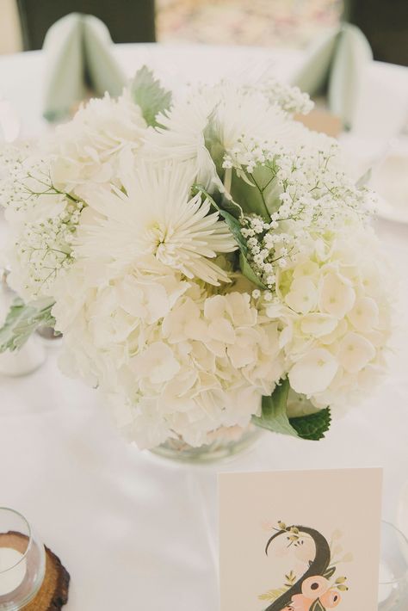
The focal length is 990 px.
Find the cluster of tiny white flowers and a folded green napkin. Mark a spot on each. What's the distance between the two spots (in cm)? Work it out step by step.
Cluster of tiny white flowers: pixel (294, 198), depth ≈ 69.7 cm
Folded green napkin: pixel (78, 64), depth ≈ 145.3 cm
Gap in the image plane ≈ 37.4 cm
Depth gap = 145.3 − 69.7 = 75.6 cm
Distance = √(gap in the image plane² + depth gap²) = √(37.4² + 75.6²) = 84.3 cm
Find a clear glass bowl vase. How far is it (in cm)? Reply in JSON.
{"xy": [211, 449], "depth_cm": 88.8}
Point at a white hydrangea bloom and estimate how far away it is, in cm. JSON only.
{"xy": [169, 353], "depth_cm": 69.1}
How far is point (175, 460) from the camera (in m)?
0.90
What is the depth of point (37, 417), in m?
0.95
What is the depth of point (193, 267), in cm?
69.6
